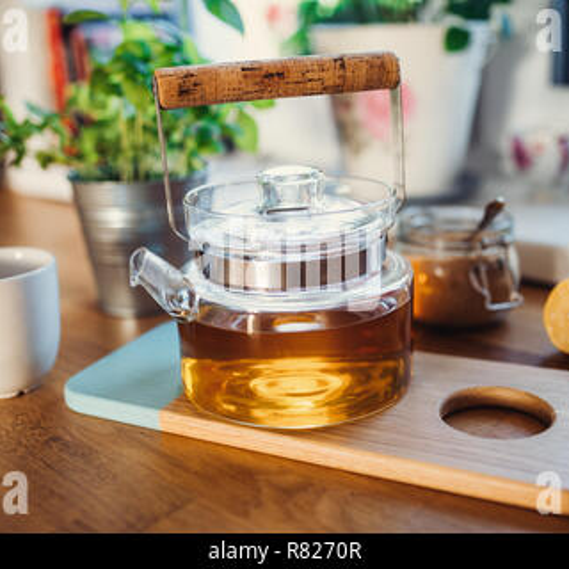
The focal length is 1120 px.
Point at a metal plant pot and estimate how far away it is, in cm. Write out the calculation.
Position in the image: (127, 233)
Edges: (118, 315), (134, 184)
Apparent size = √((134 − 118)² + (315 − 184)²) = 132 px
Actual size ≈ 10.4 cm
Distance = focal length × actual size ÷ apparent size = 1120 × 10.4 ÷ 132 = 88.2 cm
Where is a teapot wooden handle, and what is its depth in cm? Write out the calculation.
Position in the image: (274, 79)
Edges: (157, 88), (399, 70)
Apparent size = √((399 − 157)² + (88 − 70)²) = 243 px
Actual size ≈ 15.1 cm
Distance = focal length × actual size ÷ apparent size = 1120 × 15.1 ÷ 243 = 69.6 cm
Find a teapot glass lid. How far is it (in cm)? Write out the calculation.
Position in the image: (288, 228)
Edges: (187, 233), (393, 221)
Apparent size = √((393 − 187)² + (233 − 221)²) = 206 px
Actual size ≈ 12.9 cm
Distance = focal length × actual size ÷ apparent size = 1120 × 12.9 ÷ 206 = 70.1 cm
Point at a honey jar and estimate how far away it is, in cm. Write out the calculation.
Position in the image: (459, 265)
Edges: (413, 207), (500, 319)
Apparent size = √((500 − 413)² + (319 − 207)²) = 142 px
Actual size ≈ 10.7 cm
Distance = focal length × actual size ÷ apparent size = 1120 × 10.7 ÷ 142 = 84.4 cm
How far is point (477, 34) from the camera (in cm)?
106.1
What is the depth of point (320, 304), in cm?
68.0
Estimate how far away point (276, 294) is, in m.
0.68
